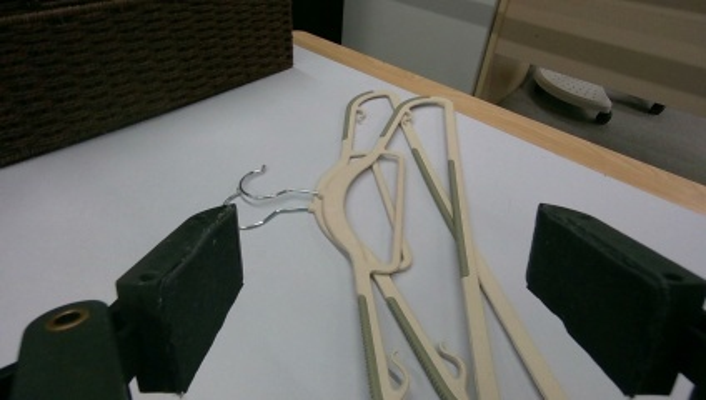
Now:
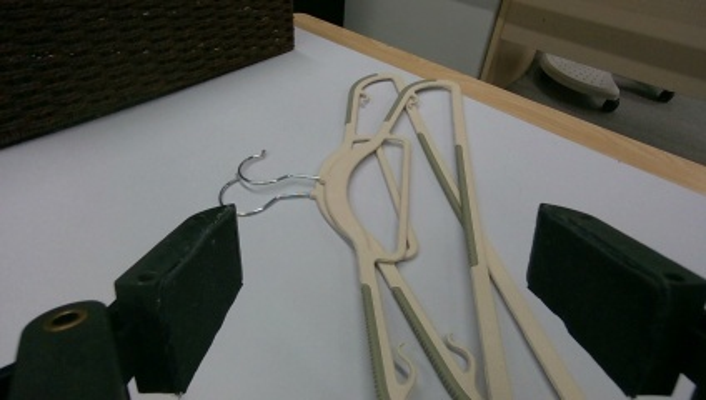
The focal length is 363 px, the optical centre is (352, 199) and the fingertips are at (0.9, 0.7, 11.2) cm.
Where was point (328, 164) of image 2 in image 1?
[326, 178]
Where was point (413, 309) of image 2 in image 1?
[407, 318]
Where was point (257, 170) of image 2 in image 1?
[257, 185]
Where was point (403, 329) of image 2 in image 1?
[397, 337]
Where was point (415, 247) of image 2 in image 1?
[409, 259]
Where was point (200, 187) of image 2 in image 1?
[203, 202]
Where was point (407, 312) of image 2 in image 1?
[401, 321]
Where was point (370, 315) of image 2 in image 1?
[365, 324]
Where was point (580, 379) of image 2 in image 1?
[565, 384]
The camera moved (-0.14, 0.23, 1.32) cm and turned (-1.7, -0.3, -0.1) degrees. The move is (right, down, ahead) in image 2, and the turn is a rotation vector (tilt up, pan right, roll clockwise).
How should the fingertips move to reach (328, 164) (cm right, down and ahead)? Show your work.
In image 1: (326, 178)
Lens distortion: small
Without the rotation = (326, 178) rotated by (1.7, 0.3, 0.1) degrees = (328, 167)
Shift in y = 167 - 164 = 3 px, too small to triangulate
Depth by eye: about 33.8 cm
Right of the camera = (x - centre x) * depth / focal length = (328 - 352) * 33.8 / 363 = -2.2 cm
Down from the camera = (y - centre y) * depth / focal length = (164 - 199) * 33.8 / 363 = -3.3 cm
Offset = (right, down, depth) - fingertips = (-2.2, -3.3, 33.8) - (0.9, 0.7, 11.2) = (-3.1, -4.0, 22.6) cm
Between the fingers? no
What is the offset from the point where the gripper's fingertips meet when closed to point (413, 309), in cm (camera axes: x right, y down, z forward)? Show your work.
In image 1: (407, 318)
Lens distortion: small
Without the rotation = (407, 318) rotated by (1.7, 0.3, 0.1) degrees = (408, 306)
Shift in x = 408 - 413 = -5 px, too small to triangulate
Depth by eye: about 23.6 cm
Right of the camera = (x - centre x) * depth / focal length = (413 - 352) * 23.6 / 363 = 4.0 cm
Down from the camera = (y - centre y) * depth / focal length = (309 - 199) * 23.6 / 363 = 7.2 cm
Offset = (right, down, depth) - fingertips = (4.0, 7.2, 23.6) - (0.9, 0.7, 11.2) = (3.1, 6.5, 12.4) cm
Between the fingers? no
